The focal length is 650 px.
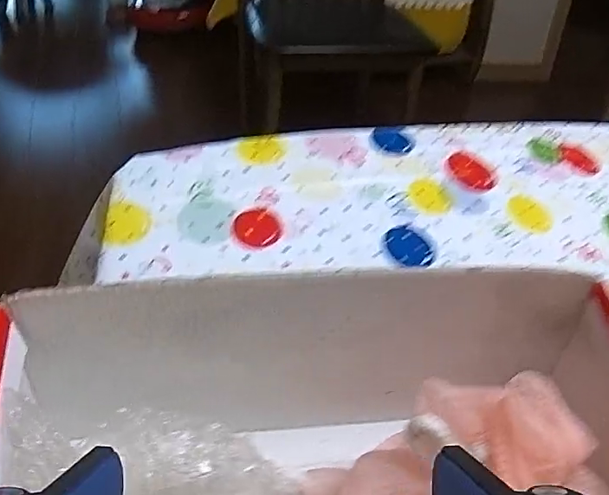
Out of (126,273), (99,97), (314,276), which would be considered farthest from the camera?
(99,97)

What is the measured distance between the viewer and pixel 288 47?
1.397 metres

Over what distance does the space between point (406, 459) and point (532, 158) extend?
38.2 cm

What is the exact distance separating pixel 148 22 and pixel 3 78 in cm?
56.7

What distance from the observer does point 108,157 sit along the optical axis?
1.730 metres

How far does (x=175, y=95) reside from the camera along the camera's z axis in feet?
6.563

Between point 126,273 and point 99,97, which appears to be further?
point 99,97

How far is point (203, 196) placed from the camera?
0.479 meters

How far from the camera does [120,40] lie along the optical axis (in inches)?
91.11

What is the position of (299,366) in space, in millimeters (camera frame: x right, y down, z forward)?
(-2, 56, 303)

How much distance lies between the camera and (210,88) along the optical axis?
2.036 meters

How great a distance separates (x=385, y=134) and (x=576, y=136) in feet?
0.658

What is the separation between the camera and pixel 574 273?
11.30 inches

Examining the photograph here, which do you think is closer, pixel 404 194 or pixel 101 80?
pixel 404 194

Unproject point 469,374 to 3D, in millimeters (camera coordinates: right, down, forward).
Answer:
(86, 65, 324)

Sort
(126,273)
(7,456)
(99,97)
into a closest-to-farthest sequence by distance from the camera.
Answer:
(7,456)
(126,273)
(99,97)

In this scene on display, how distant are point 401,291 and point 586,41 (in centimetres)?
283.9

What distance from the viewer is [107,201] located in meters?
0.487

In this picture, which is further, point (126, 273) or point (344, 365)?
point (126, 273)

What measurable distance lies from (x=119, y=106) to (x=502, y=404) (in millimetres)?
1892

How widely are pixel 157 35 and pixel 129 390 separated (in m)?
2.284

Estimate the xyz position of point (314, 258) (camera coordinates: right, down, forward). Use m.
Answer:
(0.007, 0.007, 0.439)

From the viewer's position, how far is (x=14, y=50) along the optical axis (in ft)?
7.379
